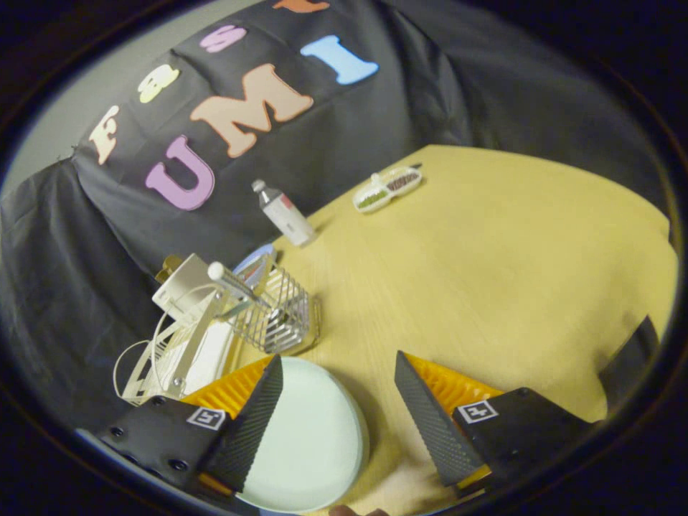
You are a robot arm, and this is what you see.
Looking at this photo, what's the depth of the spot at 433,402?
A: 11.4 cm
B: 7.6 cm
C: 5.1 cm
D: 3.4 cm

B

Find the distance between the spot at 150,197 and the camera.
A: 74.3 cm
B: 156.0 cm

A

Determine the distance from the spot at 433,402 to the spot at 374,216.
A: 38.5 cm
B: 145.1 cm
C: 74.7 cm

A

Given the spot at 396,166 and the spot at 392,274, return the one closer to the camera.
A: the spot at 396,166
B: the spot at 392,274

B

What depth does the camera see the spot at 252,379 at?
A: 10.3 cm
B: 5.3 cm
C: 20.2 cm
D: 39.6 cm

A

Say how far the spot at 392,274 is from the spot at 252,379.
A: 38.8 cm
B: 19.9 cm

B

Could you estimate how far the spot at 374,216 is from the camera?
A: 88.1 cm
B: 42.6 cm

B

